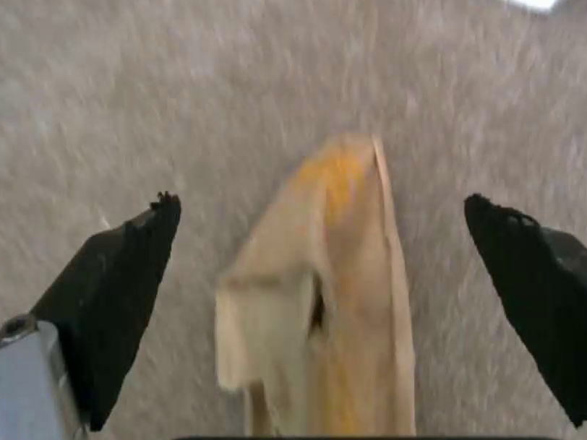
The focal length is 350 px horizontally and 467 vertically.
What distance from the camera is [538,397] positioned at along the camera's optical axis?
173 mm

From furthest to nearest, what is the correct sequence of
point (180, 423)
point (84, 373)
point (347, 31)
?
point (347, 31) > point (180, 423) > point (84, 373)

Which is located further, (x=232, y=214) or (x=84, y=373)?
(x=232, y=214)

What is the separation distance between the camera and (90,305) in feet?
0.242

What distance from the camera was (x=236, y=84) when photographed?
0.613 feet

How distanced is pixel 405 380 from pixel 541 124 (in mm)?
132

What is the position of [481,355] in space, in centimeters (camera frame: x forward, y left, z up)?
(17.4, -9.3, -5.1)

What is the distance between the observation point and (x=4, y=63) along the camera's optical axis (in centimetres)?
18.1

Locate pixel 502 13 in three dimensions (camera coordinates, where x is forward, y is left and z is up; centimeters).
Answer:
(20.0, -12.1, 9.0)

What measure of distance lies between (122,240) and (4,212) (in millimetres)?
129

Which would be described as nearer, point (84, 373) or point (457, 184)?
point (84, 373)

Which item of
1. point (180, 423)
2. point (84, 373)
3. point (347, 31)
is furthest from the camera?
point (347, 31)

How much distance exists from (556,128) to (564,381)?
6.00 inches

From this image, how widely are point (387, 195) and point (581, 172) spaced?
0.115m

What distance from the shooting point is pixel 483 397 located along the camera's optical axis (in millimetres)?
172

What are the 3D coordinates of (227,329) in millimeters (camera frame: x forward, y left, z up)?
(168, 31, -39)

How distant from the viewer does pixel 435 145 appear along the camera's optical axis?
7.39 inches

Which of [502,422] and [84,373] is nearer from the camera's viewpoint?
[84,373]

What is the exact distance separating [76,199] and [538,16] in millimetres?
265

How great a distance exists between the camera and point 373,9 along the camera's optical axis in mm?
196

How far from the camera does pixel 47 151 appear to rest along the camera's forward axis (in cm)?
17.8

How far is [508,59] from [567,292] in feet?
0.503

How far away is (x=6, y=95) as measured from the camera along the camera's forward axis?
0.589ft
